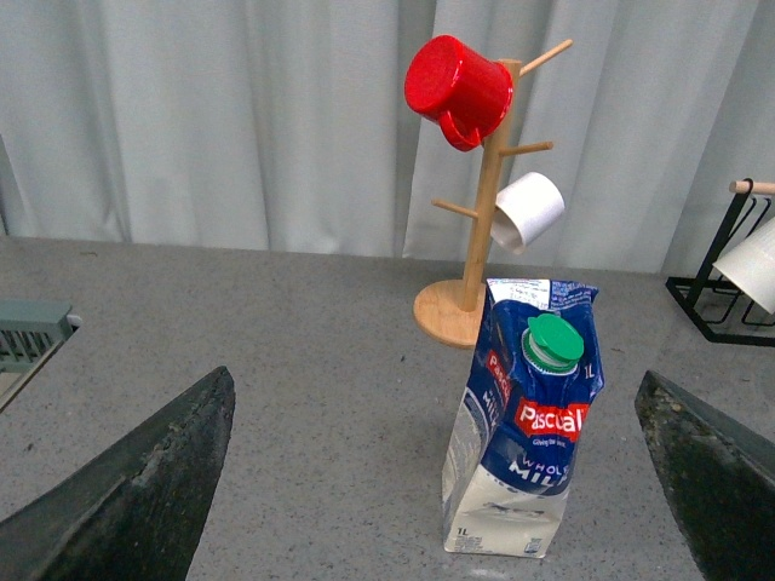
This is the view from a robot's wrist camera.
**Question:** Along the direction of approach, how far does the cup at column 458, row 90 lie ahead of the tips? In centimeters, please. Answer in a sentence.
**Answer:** Measured along the approach axis, the fingertips are short of the cup at column 458, row 90 by 33.7 cm.

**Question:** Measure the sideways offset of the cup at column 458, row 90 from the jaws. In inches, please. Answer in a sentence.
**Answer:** With respect to the gripper tips, the lateral displacement of the cup at column 458, row 90 is 1.9 in right.

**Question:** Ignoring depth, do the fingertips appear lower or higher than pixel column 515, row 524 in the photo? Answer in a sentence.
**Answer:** The fingertips are higher in the photo.

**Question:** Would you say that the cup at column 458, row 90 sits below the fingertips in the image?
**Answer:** No.

